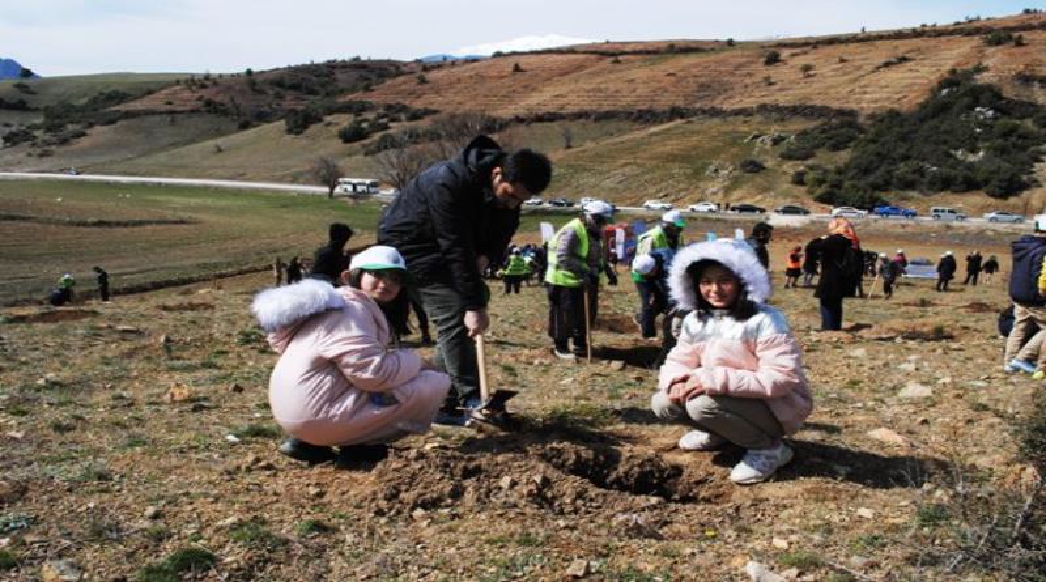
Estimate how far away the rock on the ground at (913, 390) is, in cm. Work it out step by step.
Edge pixels: (897, 393), (933, 393)
Physical span ≈ 30.2 cm
Span in pixels = 933 - 897 = 36 px
Focal length ≈ 870 px
Distance = focal length · physical span / span in pixels = 870 · 30.2 / 36 = 729.8 cm
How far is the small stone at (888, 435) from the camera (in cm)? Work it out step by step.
Edge pixels: (868, 430), (910, 445)
Physical span ≈ 30.4 cm
Span in pixels = √((910 - 868)² + (445 - 430)²) = 45 px
Distance = focal length · physical span / span in pixels = 870 · 30.4 / 45 = 587.7 cm
